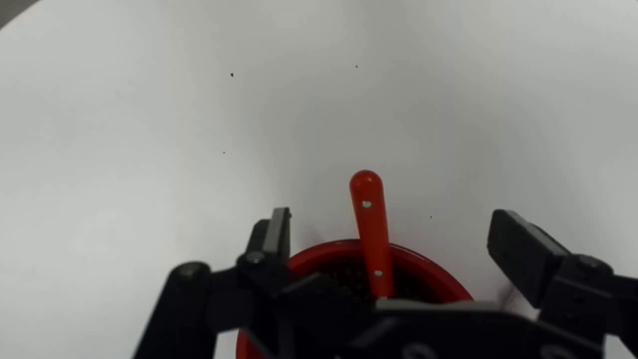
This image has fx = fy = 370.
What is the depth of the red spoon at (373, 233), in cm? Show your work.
Actual span ≈ 1.6 cm
Endpoints: (359, 235), (387, 232)
Span in pixels = √((387 - 359)² + (235 - 232)²) = 28 px
Depth = focal length · actual span / span in pixels = 370 · 1.6 / 28 = 21.1 cm
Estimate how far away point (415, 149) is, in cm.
26.9
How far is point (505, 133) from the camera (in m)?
0.260
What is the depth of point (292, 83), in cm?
28.0
